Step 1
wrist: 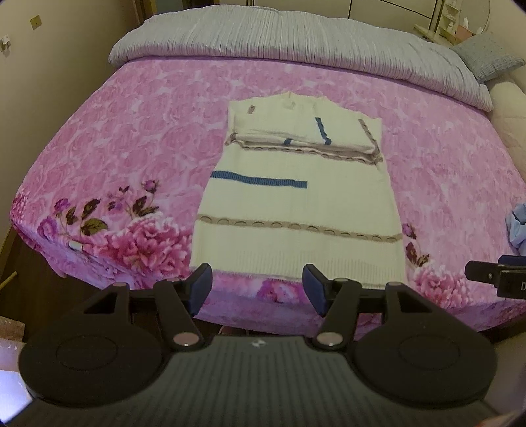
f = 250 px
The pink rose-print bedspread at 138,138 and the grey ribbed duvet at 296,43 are 29.0 inches apart.
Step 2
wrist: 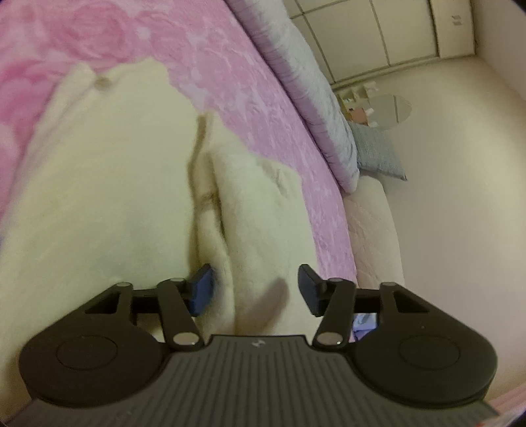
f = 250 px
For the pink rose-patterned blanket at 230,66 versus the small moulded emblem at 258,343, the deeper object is the pink rose-patterned blanket.
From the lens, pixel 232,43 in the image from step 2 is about 18.3 inches away.
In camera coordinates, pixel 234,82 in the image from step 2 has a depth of 16.4 inches.
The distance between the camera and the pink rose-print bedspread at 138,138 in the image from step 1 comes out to 25.9 inches.
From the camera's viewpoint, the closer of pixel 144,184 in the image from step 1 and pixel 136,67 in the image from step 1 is pixel 144,184 in the image from step 1.
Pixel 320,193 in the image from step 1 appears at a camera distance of 20.9 inches.
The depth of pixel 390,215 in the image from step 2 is 51.4 inches.
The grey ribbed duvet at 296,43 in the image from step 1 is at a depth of 33.4 inches.
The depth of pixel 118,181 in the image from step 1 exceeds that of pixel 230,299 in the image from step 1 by 4.5 inches.
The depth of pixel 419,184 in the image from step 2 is 54.8 inches.
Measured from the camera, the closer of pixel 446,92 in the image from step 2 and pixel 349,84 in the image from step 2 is pixel 446,92 in the image from step 2.
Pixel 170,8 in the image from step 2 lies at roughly 10.4 inches from the camera.
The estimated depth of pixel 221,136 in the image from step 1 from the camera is 25.9 inches.
